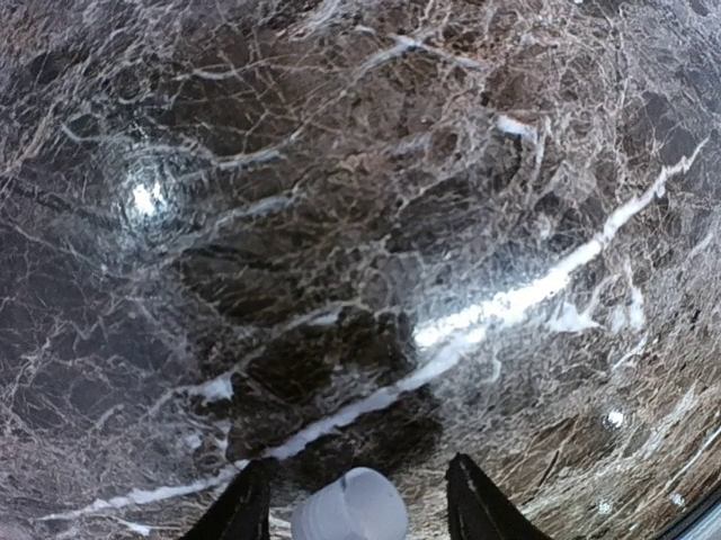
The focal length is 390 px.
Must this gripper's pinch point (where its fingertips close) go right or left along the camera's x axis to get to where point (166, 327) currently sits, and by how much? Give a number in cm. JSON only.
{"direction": "left", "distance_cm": 4.5}

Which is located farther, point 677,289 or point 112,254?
point 677,289

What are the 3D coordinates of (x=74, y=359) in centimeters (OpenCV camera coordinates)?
(-7.1, 2.3, 8.0)

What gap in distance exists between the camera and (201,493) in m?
0.095

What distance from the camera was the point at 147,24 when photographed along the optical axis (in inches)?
2.52

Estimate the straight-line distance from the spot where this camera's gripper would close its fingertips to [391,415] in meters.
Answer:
0.019

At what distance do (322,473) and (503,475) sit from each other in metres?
0.060

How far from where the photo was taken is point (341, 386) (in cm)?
9.1

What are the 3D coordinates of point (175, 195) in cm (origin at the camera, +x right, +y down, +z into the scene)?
(-3.7, -1.6, 7.5)

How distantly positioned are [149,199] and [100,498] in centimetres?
9.9

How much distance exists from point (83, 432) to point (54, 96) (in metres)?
0.090

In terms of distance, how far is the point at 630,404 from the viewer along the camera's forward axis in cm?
11.1

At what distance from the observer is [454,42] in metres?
0.074

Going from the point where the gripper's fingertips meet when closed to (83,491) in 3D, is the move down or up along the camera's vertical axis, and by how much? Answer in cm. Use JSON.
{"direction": "down", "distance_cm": 1.8}

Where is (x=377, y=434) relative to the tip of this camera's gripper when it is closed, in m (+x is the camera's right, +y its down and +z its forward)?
(0.005, -0.011, 0.004)

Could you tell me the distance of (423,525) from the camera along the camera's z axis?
110 millimetres

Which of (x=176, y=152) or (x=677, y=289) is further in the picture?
(x=677, y=289)

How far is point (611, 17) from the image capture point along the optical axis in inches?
2.97

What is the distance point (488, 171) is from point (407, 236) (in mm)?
24

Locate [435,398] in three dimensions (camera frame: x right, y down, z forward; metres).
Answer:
(0.022, 0.033, 0.096)

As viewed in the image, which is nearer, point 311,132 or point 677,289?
point 311,132

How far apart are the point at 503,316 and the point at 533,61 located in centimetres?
6.4

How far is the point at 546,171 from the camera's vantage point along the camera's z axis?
3.32 inches

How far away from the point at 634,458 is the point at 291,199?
171mm

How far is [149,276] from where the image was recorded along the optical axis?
0.078 m
